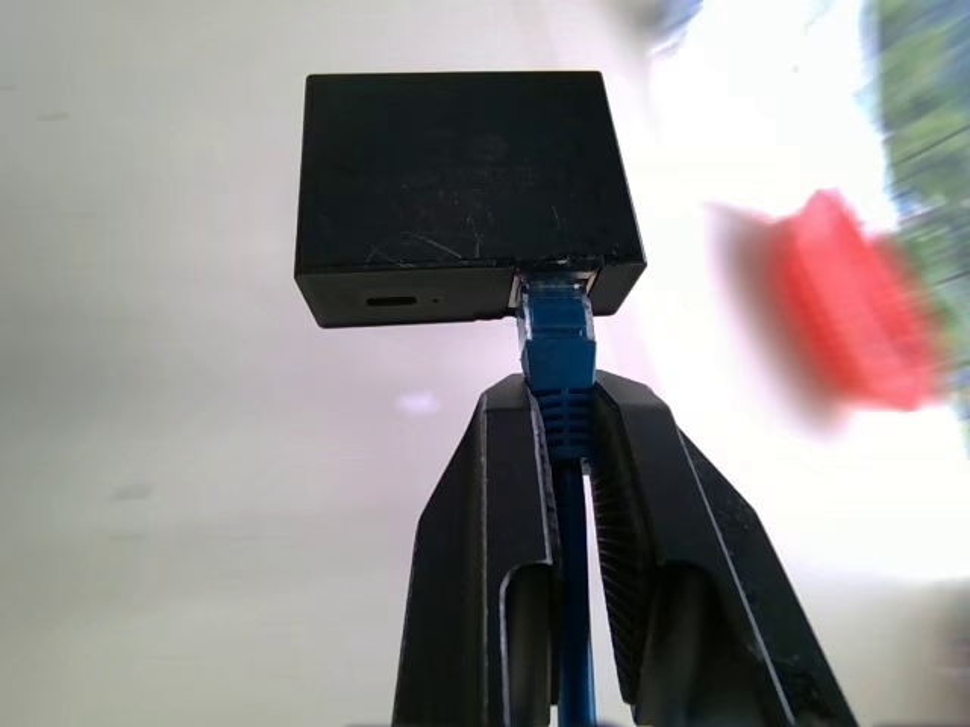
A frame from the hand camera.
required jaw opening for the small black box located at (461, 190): 54 mm
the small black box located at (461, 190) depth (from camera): 97 mm
